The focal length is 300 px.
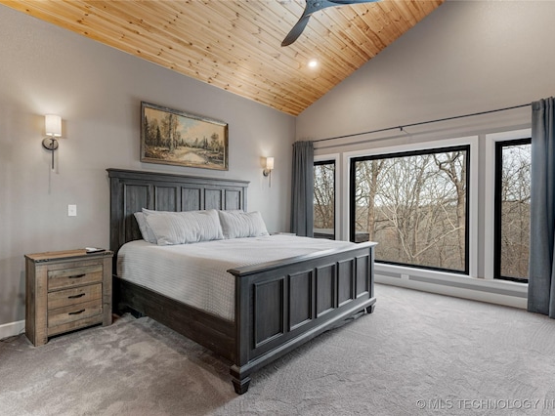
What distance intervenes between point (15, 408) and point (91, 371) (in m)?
0.43

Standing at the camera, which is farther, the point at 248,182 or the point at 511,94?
the point at 248,182

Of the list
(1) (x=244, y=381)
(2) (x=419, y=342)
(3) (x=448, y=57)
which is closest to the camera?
(1) (x=244, y=381)

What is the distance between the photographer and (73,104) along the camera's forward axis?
3087 mm

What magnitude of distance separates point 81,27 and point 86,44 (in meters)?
0.16

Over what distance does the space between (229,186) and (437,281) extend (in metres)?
3.23

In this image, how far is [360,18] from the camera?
3846 millimetres

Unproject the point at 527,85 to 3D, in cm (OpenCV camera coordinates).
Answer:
(288, -141, 342)

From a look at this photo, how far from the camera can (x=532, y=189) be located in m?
3.28

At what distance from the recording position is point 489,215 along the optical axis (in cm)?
368

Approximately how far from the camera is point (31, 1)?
2.68 m

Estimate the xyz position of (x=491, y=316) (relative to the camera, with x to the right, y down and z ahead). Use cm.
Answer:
(230, 117, 319)

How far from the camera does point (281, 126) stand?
17.9ft

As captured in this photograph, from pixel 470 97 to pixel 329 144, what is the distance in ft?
6.95

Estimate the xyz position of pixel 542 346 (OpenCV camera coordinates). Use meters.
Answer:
(2.24, 1.17, 2.50)

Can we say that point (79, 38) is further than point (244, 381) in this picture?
Yes

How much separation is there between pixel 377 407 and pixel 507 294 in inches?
110

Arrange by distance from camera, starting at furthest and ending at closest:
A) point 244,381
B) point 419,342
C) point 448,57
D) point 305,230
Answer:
point 305,230 > point 448,57 > point 419,342 > point 244,381

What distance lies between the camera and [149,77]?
3649mm

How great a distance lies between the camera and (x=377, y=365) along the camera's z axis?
7.28ft

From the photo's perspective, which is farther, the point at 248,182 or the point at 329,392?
the point at 248,182

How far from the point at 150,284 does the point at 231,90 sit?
308cm

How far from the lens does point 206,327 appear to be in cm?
216
